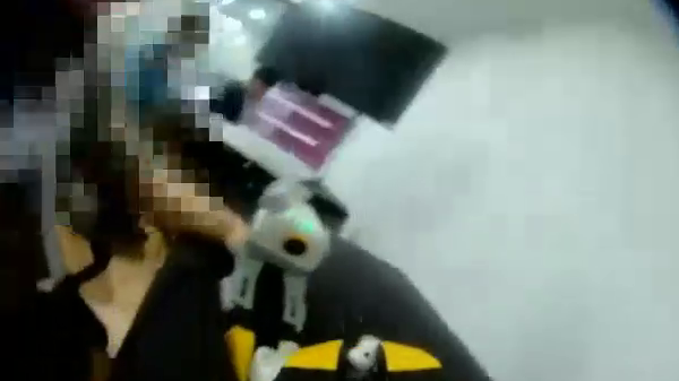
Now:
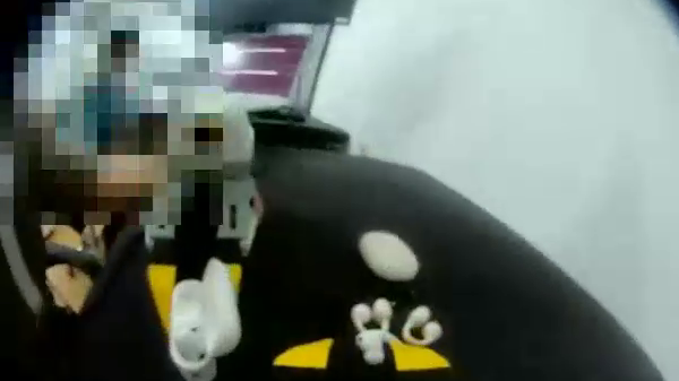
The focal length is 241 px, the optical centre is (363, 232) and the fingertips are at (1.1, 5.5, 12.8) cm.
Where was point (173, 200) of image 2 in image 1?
[252, 277]
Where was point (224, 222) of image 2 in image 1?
[287, 309]
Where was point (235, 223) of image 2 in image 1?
[295, 312]
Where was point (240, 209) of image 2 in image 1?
[299, 302]
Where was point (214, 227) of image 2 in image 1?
[281, 311]
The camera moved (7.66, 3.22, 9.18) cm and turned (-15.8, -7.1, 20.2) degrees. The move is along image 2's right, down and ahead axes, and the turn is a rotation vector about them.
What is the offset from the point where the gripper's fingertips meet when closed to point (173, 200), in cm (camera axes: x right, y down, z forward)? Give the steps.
Same point in image 1: (252, 277)
Lens distortion: too large to triangulate
Estimated depth ≈ 13.5 cm
Right of the camera ≈ -14.0 cm
Down from the camera ≈ -2.3 cm
From the fingertips = (right, down, depth) − fingertips = (-14.0, -2.3, 13.5) − (1.1, 5.5, 12.8) = (-15.1, -7.8, 0.7) cm
Would closing now pinch that exact spot? no
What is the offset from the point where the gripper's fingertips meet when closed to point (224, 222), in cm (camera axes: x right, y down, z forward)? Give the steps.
Same point in image 1: (287, 309)
Lens distortion: too large to triangulate
Estimated depth ≈ 14.9 cm
Right of the camera ≈ -9.8 cm
Down from the camera ≈ -0.7 cm
From the fingertips = (right, down, depth) − fingertips = (-9.8, -0.7, 14.9) − (1.1, 5.5, 12.8) = (-10.9, -6.2, 2.1) cm
Would closing now pinch that exact spot? no
